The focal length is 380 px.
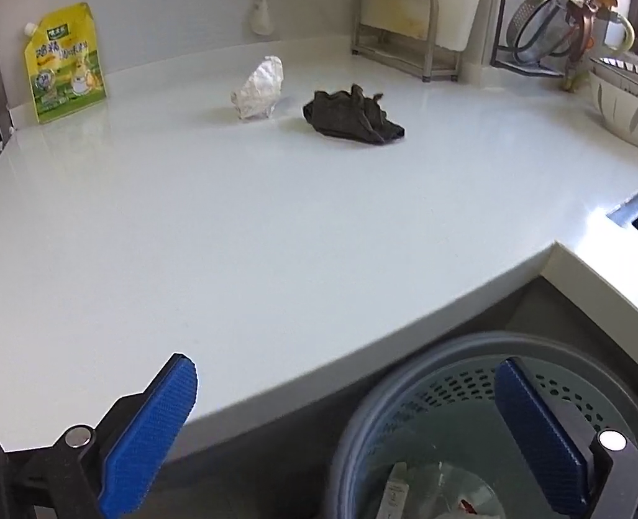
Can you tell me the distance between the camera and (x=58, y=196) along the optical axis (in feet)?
0.990

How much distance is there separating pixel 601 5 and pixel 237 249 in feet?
2.690

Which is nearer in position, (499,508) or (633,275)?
(633,275)

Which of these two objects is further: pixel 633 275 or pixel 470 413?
pixel 470 413

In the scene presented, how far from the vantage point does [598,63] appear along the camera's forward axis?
426 millimetres

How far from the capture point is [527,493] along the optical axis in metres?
0.333

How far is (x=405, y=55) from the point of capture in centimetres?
60.3

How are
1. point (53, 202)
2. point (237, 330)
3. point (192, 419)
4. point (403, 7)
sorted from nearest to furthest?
point (192, 419)
point (237, 330)
point (53, 202)
point (403, 7)

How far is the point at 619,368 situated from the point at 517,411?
0.239 m

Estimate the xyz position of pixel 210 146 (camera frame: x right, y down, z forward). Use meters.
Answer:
(-0.110, -0.113, 0.362)

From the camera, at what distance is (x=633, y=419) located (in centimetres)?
20.9

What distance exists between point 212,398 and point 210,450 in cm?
5.7

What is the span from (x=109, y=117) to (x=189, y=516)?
48.8 centimetres

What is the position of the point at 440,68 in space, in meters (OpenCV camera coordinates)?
(0.200, -0.324, 0.563)

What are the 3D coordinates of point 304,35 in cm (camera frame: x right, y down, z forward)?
(-3.5, -42.6, 63.7)

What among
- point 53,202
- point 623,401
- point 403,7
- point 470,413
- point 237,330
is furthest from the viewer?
point 403,7

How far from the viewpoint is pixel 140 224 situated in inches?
10.53

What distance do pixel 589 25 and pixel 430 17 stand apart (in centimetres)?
27.2

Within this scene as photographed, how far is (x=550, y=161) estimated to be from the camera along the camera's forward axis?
366mm

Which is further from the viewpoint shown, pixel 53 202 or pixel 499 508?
pixel 499 508

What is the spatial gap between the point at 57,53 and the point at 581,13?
32.48 inches

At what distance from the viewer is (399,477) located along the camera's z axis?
1.234ft

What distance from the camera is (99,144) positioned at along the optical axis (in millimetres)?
383
